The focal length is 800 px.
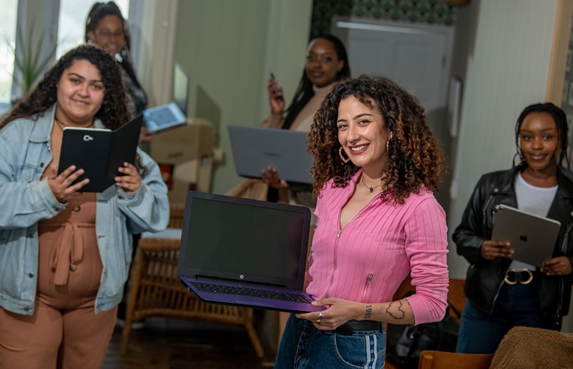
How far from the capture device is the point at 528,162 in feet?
10.0

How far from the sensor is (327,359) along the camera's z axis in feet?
6.52

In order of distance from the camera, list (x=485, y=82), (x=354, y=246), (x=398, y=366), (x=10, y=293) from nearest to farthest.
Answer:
(x=354, y=246)
(x=10, y=293)
(x=398, y=366)
(x=485, y=82)

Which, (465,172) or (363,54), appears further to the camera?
(363,54)

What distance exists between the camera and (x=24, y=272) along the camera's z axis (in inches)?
101

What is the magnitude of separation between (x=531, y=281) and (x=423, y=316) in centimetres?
119

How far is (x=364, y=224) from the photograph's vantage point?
6.59 feet

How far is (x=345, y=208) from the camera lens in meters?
2.10

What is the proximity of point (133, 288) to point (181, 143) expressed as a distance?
1.34 m

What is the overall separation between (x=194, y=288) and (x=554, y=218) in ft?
5.25

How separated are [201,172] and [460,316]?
2426 millimetres

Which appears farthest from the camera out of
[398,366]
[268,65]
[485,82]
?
[268,65]

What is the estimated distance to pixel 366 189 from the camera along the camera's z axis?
2109mm

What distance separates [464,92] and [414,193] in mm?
4570

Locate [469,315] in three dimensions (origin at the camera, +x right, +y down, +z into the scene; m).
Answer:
(0.71, 0.51, 3.10)

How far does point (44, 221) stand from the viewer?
103 inches

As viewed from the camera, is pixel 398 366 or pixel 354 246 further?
pixel 398 366

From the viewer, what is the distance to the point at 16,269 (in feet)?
8.40

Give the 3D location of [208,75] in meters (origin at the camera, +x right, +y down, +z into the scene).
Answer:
(-0.58, -0.81, 5.92)

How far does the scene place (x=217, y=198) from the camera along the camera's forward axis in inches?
84.1

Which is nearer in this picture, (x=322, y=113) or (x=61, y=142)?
(x=322, y=113)

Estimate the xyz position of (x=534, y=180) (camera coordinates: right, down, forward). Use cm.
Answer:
(96, -2, 309)

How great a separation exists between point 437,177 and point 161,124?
3.07 metres
